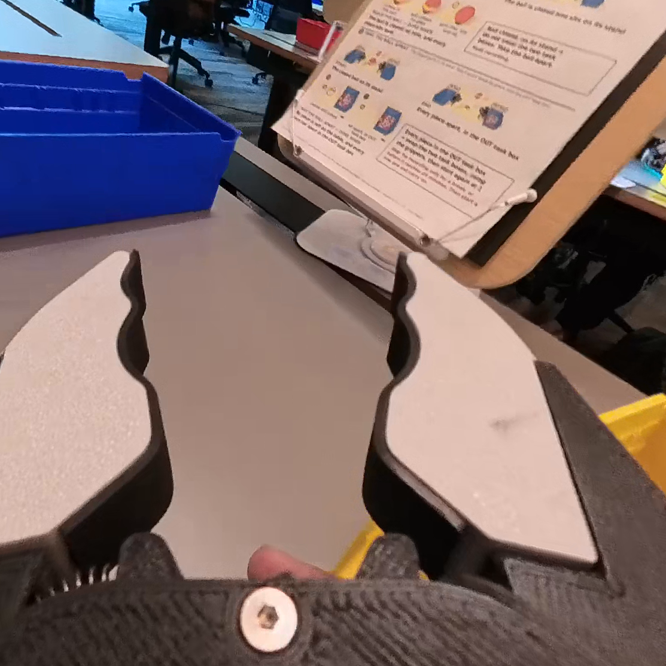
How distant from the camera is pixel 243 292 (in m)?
0.464

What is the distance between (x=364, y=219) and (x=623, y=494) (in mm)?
645

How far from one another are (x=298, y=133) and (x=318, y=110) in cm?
3.4

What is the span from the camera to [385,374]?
0.445 m

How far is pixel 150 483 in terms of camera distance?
0.234 feet

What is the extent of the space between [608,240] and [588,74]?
148.6cm

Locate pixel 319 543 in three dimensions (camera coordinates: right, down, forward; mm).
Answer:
(-12, 121, 299)

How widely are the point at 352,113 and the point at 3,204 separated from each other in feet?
1.175

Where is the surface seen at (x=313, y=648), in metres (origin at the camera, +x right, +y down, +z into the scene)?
(-0.003, 0.031, 0.052)

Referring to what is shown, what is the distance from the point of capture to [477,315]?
10.6 centimetres

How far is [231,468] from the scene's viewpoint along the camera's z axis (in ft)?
1.027

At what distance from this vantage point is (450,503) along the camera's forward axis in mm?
71

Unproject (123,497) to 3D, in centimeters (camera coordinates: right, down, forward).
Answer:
(-3.0, 2.3, 6.7)

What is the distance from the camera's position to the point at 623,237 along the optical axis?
1516mm

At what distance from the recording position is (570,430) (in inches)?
3.30

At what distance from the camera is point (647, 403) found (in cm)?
34.6
